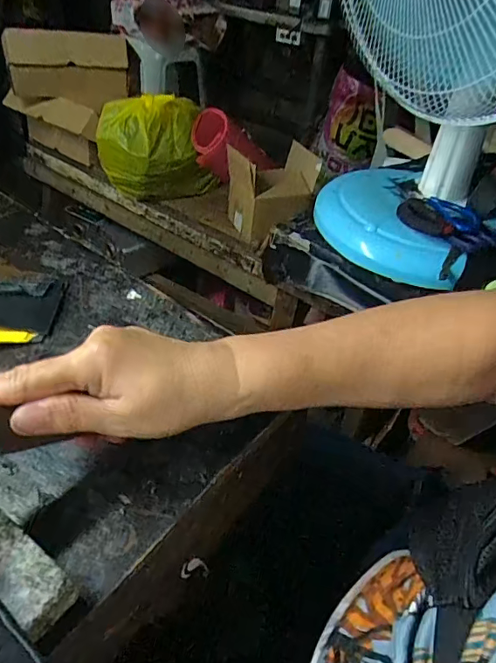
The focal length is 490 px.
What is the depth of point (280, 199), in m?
0.952
